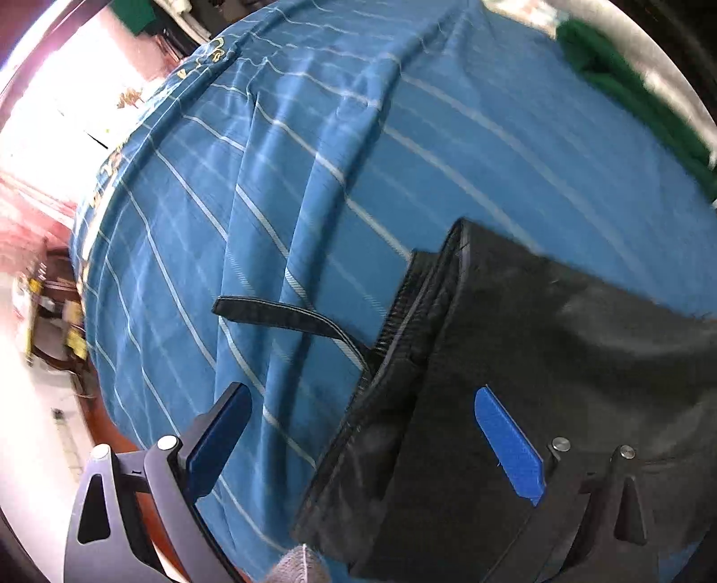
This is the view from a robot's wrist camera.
[request] Depth reading at the loose black strap in inches? Format: JSON
[reply] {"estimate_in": 6.5}
[request] Less than 10 inches between the lens and pixel (278, 233)? Format: JSON
[reply] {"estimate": true}
[request] Please report the distance between the lens and pixel (287, 187). Report lengths in inches. Format: JSON
[reply] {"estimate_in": 7.5}
